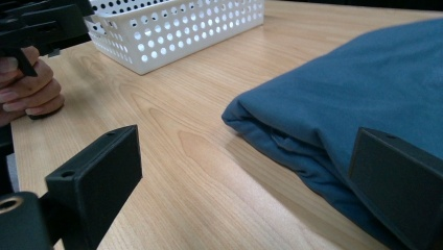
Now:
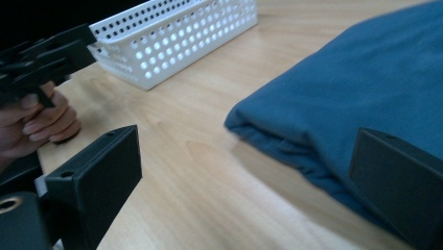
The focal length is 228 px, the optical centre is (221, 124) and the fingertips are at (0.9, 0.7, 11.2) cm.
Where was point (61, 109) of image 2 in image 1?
[43, 81]
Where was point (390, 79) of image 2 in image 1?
[404, 88]
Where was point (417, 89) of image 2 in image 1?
[432, 101]
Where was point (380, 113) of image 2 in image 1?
[394, 120]
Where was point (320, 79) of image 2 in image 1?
[329, 80]
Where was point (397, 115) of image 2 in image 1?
[412, 124]
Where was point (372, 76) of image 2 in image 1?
[384, 83]
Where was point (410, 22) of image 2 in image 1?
[425, 34]
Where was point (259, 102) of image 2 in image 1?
[264, 95]
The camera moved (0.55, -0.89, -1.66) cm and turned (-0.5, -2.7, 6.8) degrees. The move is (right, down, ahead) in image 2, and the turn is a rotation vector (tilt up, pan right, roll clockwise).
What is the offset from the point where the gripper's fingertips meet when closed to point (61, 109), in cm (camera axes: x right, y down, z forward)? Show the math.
Match in image 1: (43, 81)
Lens distortion: small
Corrected for the turn = (43, 81) rotated by (0.5, 2.7, -6.8) degrees = (56, 101)
Shift in y = 101 - 109 = -8 px, too small to triangulate
Estimated depth: about 26.6 cm
Right of the camera: about -18.9 cm
Down from the camera: about -1.8 cm
Offset = (right, down, depth) - fingertips = (-18.9, -1.8, 26.6) - (0.9, 0.7, 11.2) = (-19.8, -2.5, 15.4) cm
If I closed now, would that point be between the fingertips? no
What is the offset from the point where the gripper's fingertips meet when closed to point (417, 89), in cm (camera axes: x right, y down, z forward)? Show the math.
Match in image 1: (432, 101)
Lens distortion: small
Corrected for the turn = (432, 101) rotated by (0.5, 2.7, -6.8) degrees = (449, 71)
Shift in x = 449 - 417 = 32 px
Pixels from centre = 449 - 221 = 228 px
Depth = (focal length * move right - pixels from centre * move ahead) / shift = (228 * 0.55 - 228 * (-1.66)) / 32 = (125.4 - (-378.48)) / 32 = 503.88 / 32 = 15.7 cm
Right of the camera = (x - centre x) * depth / focal length = (417 - 221) * 15.7 / 228 = 13.5 cm
Down from the camera = (y - centre y) * depth / focal length = (89 - 124) * 15.7 / 228 = -2.4 cm
Offset = (right, down, depth) - fingertips = (13.5, -2.4, 15.7) - (0.9, 0.7, 11.2) = (12.6, -3.1, 4.5) cm
If I closed now, would that point be between the fingertips? no
